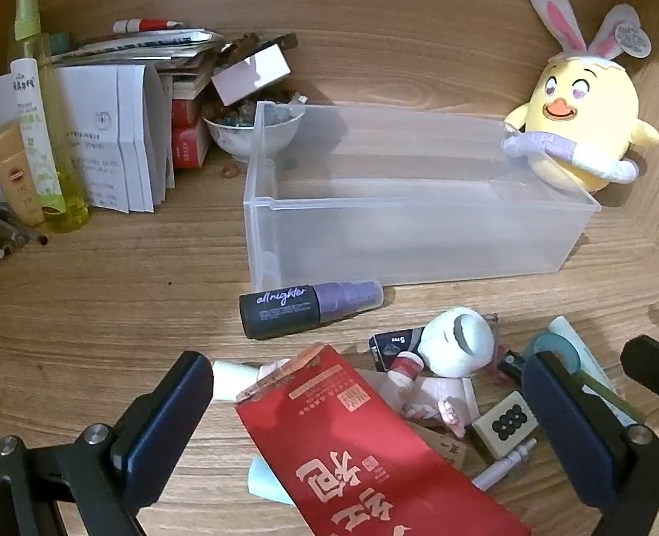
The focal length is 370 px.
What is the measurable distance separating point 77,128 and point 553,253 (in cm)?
40.7

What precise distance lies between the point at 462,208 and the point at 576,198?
0.129 meters

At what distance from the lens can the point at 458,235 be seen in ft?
0.753

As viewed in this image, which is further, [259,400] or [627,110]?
[627,110]

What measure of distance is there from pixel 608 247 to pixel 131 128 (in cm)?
46.7

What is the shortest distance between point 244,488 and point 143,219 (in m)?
0.239

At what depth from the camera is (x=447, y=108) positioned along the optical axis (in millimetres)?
434

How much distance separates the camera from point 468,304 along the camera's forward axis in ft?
0.824

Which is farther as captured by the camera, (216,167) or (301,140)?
(216,167)

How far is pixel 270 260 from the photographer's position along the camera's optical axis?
0.222 metres

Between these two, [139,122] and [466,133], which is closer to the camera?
[139,122]

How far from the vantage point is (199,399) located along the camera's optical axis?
0.098 m

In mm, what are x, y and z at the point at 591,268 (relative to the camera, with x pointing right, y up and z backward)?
(244, -3, -288)

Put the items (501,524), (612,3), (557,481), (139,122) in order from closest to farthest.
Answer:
(501,524) < (557,481) < (139,122) < (612,3)

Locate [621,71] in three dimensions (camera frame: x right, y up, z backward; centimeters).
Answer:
(33.1, 22.5, -28.5)

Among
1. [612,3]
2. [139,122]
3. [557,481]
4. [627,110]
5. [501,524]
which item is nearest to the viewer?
[501,524]

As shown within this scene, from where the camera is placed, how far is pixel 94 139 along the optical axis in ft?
0.829

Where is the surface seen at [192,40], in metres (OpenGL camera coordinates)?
(-0.122, 0.190, -0.259)

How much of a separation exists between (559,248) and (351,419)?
0.730 ft

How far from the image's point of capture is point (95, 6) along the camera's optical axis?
11.11 inches

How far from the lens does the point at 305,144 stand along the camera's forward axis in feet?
1.090

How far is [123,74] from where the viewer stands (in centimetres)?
22.0

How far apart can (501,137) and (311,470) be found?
14.28 inches
